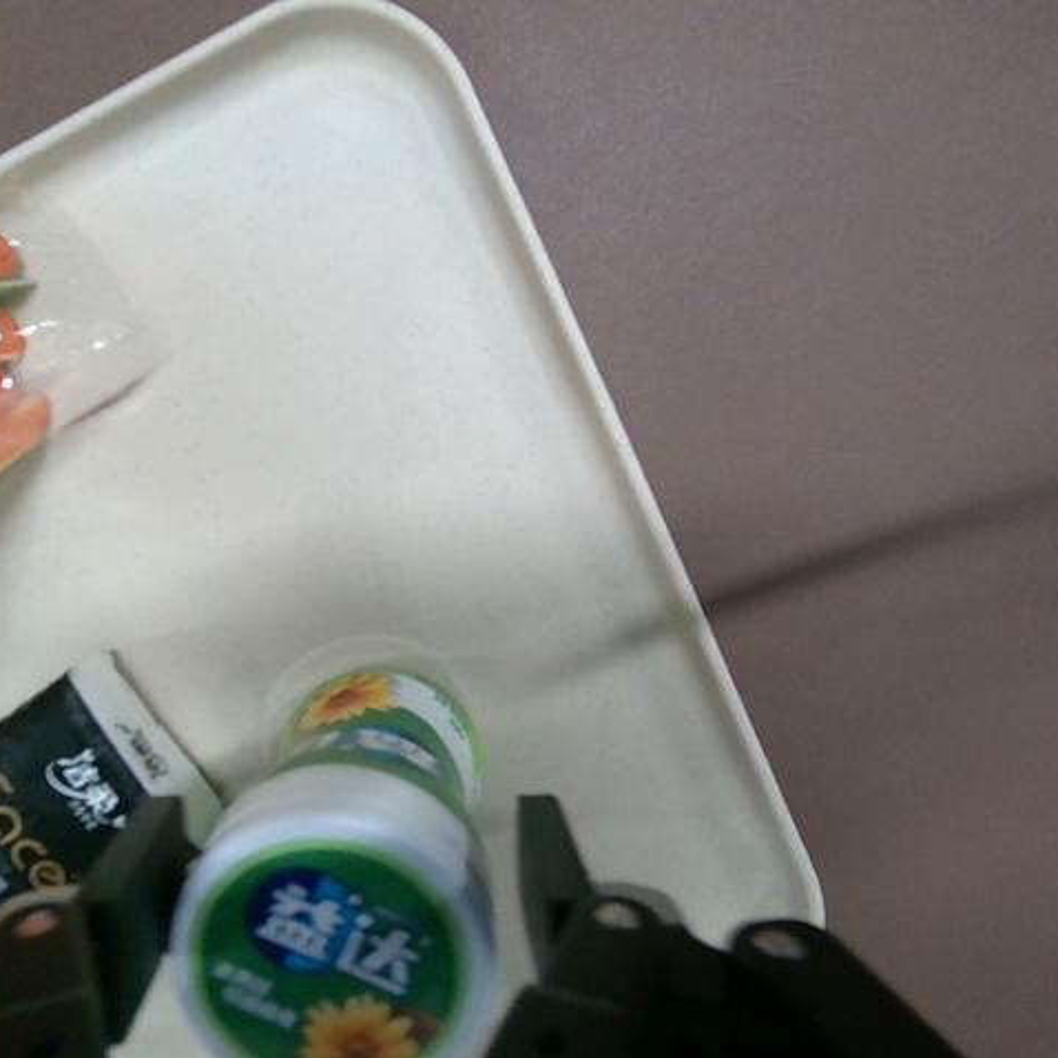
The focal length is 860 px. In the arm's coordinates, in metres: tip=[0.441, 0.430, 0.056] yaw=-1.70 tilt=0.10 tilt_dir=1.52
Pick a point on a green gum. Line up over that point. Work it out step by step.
Green gum: at (339, 932)
Spot straight below the gripper: (356, 825)
Error right in the picture ≈ 0.000 m
Error up in the picture ≈ -0.007 m
Picture right, in the arm's axes = (cos(yaw), sin(yaw)) = (cos(-1.70), sin(-1.70)) = (-0.129, -0.992)
Picture up, in the arm's axes = (-sin(yaw), cos(yaw)) = (0.992, -0.129)
Move = error right · picture right + error up · picture up = 0.000 · (-0.129, -0.992) + (-0.007) · (0.992, -0.129) = (-0.007, 0.001) m
Target = tip + move = (0.441, 0.430) + (-0.007, 0.001) = (0.434, 0.431) m
Distance to move = √((-0.007)² + 0.001²) = 0.007 m
Lined up to begin with (within 0.02 m)? 0.007 < 0.02, so yes
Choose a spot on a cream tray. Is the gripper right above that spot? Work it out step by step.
Cream tray: at (423, 399)
Spot straight below the gripper: (356, 825)
Error right in the picture ≈ 0.007 m
Error up in the picture ≈ 0.078 m
Picture right, in the arm's axes = (cos(yaw), sin(yaw)) = (cos(-1.70), sin(-1.70)) = (-0.129, -0.992)
Picture up, in the arm's axes = (-sin(yaw), cos(yaw)) = (0.992, -0.129)
Move = error right · picture right + error up · picture up = 0.007 · (-0.129, -0.992) + 0.078 · (0.992, -0.129) = (0.076, -0.017) m
Target = tip + move = (0.441, 0.430) + (0.076, -0.017) = (0.517, 0.413) m
Distance to move = √(0.076² + (-0.017)²) = 0.078 m
Lined up (within 0.02 m)? 0.078 ≥ 0.02, so no
